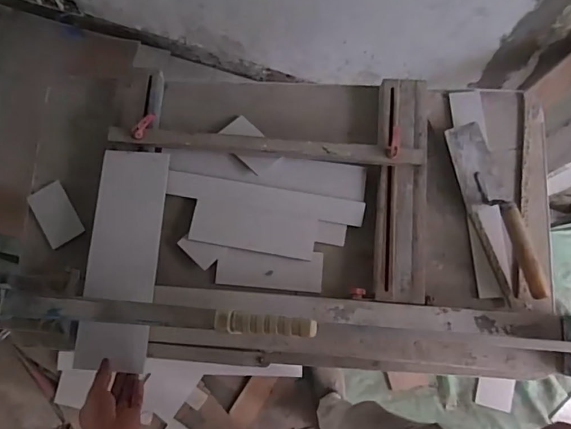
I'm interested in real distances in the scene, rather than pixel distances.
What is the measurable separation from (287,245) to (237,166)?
0.179 meters

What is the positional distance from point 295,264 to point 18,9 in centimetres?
170.1

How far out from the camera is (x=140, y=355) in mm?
754

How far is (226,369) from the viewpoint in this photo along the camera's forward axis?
148.1 cm

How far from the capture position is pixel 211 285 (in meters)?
0.831

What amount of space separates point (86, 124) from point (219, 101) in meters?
0.277

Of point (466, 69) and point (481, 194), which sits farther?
point (466, 69)

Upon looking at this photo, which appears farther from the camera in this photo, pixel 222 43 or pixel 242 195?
pixel 222 43

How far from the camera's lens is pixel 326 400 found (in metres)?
1.396

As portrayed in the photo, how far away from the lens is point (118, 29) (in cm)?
170.9

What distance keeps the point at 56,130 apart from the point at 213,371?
36.03 inches

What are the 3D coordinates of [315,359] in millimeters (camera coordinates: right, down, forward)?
(52, 255, 796)

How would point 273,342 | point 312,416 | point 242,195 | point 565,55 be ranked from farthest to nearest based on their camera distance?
point 312,416 → point 565,55 → point 242,195 → point 273,342

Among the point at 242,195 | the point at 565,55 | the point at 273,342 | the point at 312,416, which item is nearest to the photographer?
the point at 273,342

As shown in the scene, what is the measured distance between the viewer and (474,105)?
917 millimetres

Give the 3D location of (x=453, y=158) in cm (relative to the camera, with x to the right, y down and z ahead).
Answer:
(31.0, -10.3, 87.2)

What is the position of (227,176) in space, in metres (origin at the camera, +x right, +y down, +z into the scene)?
(-0.111, -0.073, 0.864)

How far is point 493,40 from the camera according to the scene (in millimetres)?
1132

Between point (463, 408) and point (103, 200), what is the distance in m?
1.311

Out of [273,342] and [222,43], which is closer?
[273,342]

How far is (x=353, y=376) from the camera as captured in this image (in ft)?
4.918

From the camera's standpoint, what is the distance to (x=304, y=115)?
942mm

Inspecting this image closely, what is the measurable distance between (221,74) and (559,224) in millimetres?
1316
